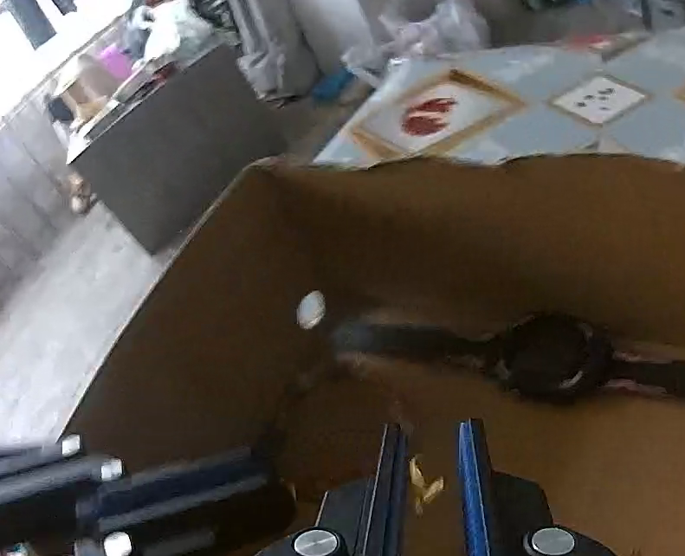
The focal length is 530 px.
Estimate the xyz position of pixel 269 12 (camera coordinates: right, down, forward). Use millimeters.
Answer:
(-275, -889, 1632)

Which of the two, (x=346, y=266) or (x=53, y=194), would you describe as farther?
(x=53, y=194)

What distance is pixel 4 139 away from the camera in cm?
198.5

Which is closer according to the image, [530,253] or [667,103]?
[530,253]

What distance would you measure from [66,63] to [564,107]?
241.4 cm

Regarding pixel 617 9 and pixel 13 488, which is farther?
pixel 617 9

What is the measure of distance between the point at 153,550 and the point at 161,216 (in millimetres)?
1510

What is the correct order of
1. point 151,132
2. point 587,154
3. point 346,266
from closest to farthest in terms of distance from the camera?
point 587,154, point 346,266, point 151,132

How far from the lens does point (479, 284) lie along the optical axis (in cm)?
25.3

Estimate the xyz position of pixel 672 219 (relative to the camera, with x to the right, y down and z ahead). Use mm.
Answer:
(118, -23, 165)

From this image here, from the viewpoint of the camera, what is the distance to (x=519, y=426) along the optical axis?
0.750 feet

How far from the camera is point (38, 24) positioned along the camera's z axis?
179.4 cm

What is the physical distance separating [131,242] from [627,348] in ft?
5.67

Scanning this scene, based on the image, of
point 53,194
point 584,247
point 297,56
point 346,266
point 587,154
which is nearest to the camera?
point 587,154

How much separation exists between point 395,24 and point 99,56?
941mm

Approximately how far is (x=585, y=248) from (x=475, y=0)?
1707 mm

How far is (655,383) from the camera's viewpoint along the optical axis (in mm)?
203

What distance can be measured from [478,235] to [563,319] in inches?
2.37

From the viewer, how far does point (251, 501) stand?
13.0 cm

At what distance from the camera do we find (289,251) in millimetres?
295

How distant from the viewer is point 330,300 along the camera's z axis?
1.062ft

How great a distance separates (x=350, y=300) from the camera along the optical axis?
32.0 centimetres

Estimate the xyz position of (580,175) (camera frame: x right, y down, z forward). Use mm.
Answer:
(84, -38, 176)
